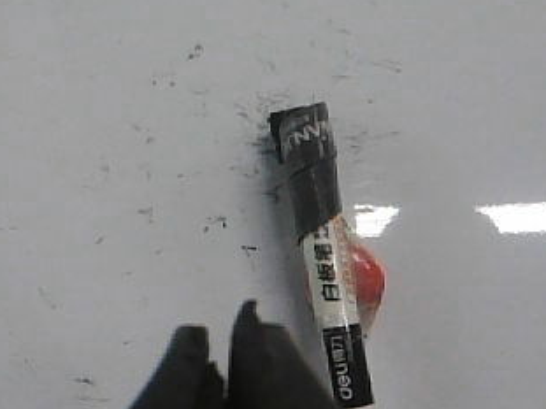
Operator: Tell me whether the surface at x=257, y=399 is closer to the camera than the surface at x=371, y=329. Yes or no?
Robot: Yes
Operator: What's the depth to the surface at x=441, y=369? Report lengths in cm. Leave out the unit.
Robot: 32.2
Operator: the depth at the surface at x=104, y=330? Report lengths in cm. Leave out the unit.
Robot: 32.7
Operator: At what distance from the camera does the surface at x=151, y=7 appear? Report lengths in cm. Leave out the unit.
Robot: 34.1
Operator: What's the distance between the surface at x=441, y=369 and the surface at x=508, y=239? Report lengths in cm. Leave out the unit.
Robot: 5.4
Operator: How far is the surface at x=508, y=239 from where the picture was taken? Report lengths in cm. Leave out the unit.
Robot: 32.7
